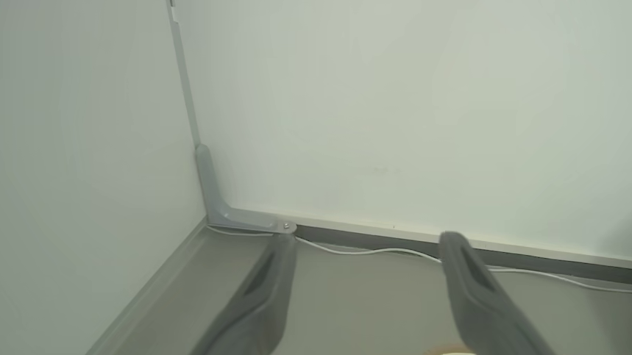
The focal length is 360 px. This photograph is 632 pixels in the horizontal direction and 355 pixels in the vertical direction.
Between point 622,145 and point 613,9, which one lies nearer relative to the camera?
point 613,9

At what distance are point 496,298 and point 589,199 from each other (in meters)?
0.793

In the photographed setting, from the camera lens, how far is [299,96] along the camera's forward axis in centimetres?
73.7

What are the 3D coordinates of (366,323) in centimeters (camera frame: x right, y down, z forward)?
(9.6, 27.9, 65.8)

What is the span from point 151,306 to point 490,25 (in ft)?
2.642

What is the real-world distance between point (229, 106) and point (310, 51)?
0.212m

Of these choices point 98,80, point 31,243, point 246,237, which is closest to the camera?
point 31,243

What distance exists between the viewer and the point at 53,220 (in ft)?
1.678

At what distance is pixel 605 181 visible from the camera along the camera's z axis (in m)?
0.637

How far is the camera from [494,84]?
24.50 inches

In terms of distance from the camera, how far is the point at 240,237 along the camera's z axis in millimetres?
919

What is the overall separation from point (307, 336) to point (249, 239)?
0.332 metres

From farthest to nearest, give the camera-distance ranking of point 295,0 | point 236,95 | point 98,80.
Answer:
1. point 236,95
2. point 295,0
3. point 98,80

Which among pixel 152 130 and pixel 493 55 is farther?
pixel 152 130

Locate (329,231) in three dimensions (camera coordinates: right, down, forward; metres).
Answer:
(0.034, 0.131, 0.865)

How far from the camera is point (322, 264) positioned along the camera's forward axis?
0.812 metres

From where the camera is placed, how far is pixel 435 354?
422 millimetres

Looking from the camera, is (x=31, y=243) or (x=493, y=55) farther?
(x=493, y=55)

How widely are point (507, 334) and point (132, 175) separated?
672mm

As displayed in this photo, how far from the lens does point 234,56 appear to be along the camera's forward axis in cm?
73.4

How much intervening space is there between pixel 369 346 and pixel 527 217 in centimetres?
44.0

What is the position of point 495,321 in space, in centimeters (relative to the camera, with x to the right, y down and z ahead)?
(3.7, 2.9, 6.6)

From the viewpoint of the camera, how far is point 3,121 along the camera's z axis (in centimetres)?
44.4
